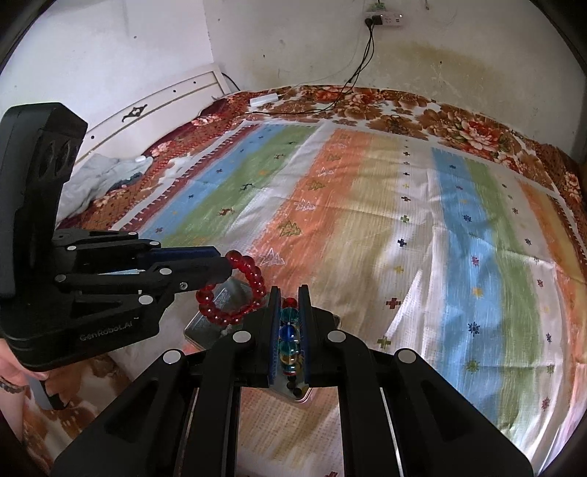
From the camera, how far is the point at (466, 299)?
~24.6 cm
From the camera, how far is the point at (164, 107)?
~82.1 cm
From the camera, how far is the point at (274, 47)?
~82.8 cm
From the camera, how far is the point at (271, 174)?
~51.2 cm
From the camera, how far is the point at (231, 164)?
~56.9 cm
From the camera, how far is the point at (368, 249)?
~33.4 cm
